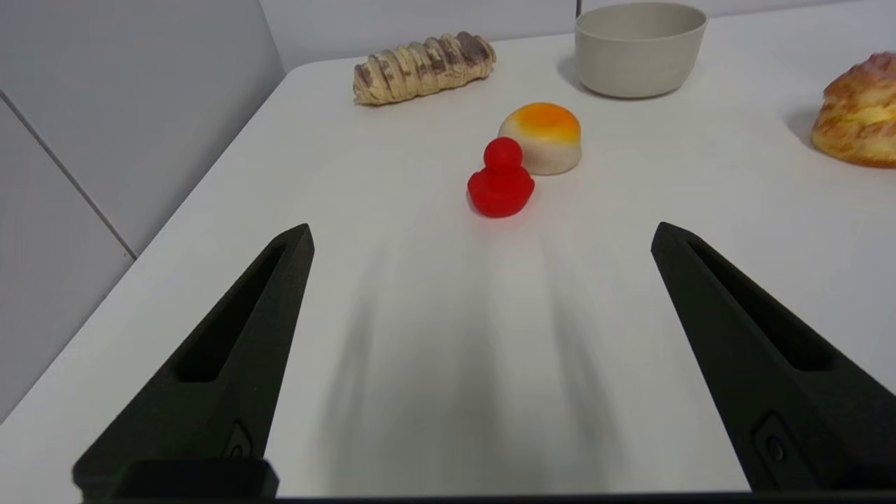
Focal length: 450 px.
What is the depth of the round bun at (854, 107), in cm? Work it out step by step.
Physical span ≈ 6.5 cm
Edge pixels: (854, 66), (854, 163)
Span in the image = 163 − 66 = 97 px
Depth = focal length × physical span ÷ span in the image = 450 × 6.5 ÷ 97 = 30.2 cm
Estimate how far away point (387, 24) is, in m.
0.587
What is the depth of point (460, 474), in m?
0.186
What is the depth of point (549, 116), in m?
0.331
